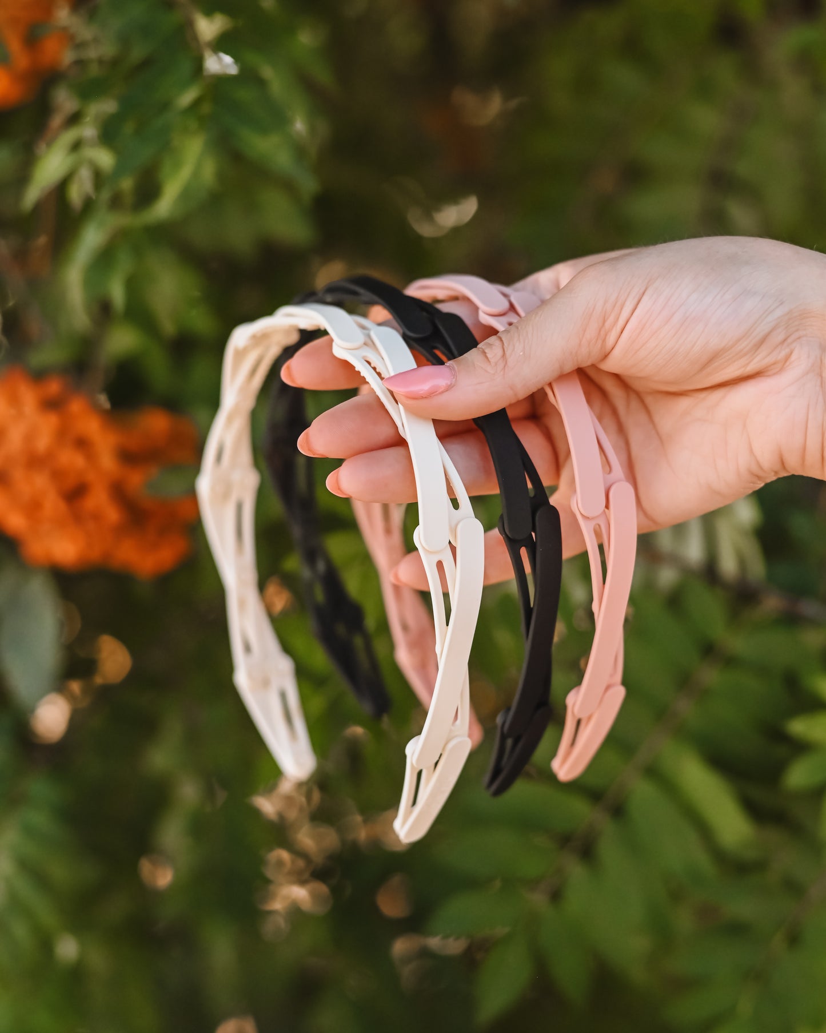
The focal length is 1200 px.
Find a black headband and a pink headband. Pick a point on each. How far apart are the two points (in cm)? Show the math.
Black headband: at (513, 520), depth ≈ 29.6 cm
Pink headband: at (593, 519), depth ≈ 31.6 cm
Gap in the image plane ≈ 2.3 cm
Depth gap = 31.6 − 29.6 = 2.0 cm
Distance = √(gap in the image plane² + depth gap²) = √(2.3² + 2.0²) = 3.0 cm
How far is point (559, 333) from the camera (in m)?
0.319
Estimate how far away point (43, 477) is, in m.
0.452
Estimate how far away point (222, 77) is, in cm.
38.3
